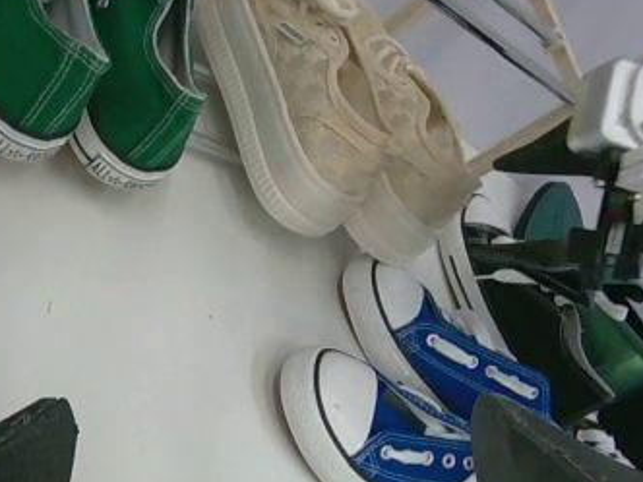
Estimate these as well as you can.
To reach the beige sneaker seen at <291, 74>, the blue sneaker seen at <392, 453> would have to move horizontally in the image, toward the left.
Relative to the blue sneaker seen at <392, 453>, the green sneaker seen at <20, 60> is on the left in the image.
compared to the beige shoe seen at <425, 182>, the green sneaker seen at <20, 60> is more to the left in this shot.
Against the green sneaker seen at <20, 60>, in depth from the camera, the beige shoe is farther.
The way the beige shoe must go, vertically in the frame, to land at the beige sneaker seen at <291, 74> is up.
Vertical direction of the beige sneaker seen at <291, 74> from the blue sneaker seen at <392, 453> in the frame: up
